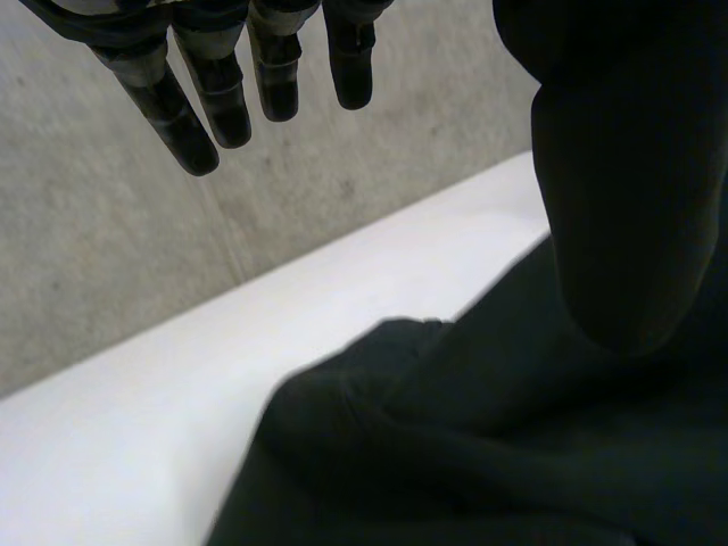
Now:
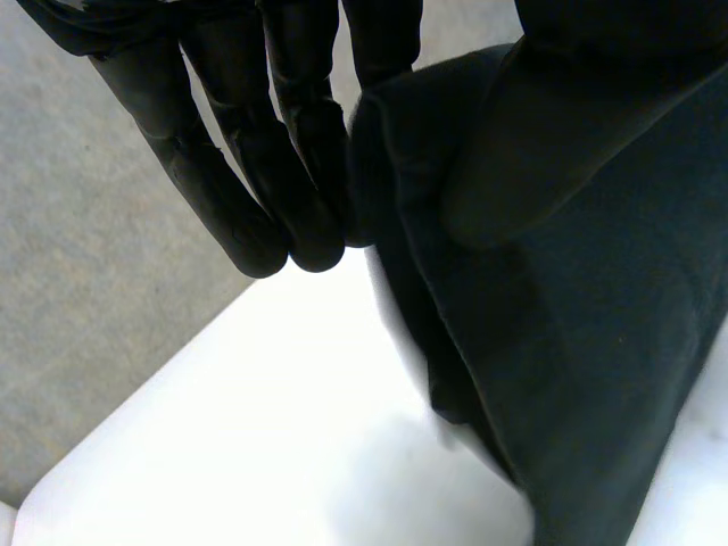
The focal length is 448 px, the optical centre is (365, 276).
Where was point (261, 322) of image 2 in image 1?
[172, 365]
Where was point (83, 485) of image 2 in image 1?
out of view
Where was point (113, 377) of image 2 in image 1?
out of view
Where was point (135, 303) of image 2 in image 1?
[18, 294]
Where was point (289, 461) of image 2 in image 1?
out of view
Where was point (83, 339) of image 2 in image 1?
out of view
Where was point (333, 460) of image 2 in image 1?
out of view
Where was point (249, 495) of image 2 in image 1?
out of view
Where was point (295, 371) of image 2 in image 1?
[183, 456]
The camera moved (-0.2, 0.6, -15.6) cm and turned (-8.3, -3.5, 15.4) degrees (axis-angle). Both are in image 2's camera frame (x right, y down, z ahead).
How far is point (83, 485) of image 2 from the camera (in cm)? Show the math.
Same point in image 1: out of view, so can't triangulate
Depth by eye ≈ 59.0 cm
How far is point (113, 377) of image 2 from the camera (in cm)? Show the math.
Same point in image 1: out of view, so can't triangulate
Depth by eye ≈ 70.1 cm
